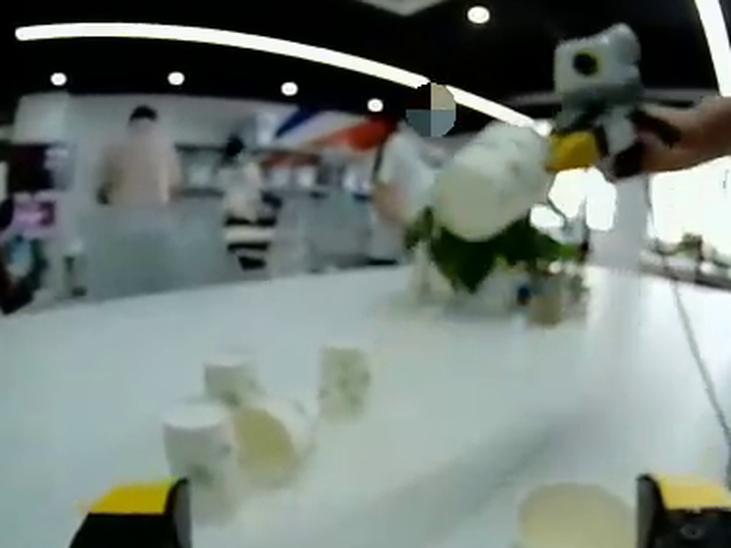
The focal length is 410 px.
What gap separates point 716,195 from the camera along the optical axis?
3.58 m

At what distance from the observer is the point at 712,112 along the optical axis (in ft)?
0.89

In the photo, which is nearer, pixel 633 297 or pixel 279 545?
pixel 279 545

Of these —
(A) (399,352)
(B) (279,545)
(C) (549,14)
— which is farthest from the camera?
(C) (549,14)

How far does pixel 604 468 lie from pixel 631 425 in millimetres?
109

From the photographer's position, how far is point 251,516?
0.27 metres

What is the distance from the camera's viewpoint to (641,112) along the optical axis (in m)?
0.28

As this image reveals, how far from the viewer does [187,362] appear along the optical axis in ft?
1.87

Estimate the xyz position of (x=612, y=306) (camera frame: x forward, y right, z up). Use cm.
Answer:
(99.5, 68.7, -8.1)

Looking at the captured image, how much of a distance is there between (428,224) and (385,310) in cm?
22.0

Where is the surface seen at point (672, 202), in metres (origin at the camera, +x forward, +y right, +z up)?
(4.145, 3.889, 1.014)

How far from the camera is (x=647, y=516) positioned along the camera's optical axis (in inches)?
2.86

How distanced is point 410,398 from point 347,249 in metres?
2.36

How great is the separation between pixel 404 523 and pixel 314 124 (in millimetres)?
5945

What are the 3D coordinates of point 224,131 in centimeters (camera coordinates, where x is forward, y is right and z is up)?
(497.4, -188.0, 188.8)

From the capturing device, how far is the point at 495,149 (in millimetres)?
248

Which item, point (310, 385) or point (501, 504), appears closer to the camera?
point (501, 504)

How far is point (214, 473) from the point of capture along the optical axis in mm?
254

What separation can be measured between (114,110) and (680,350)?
17.934 ft

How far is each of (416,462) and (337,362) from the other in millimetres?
133

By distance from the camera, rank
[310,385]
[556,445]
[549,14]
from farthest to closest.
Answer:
[549,14] > [310,385] > [556,445]

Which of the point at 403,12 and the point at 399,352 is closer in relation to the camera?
the point at 399,352

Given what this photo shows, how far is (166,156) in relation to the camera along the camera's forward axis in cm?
222.9
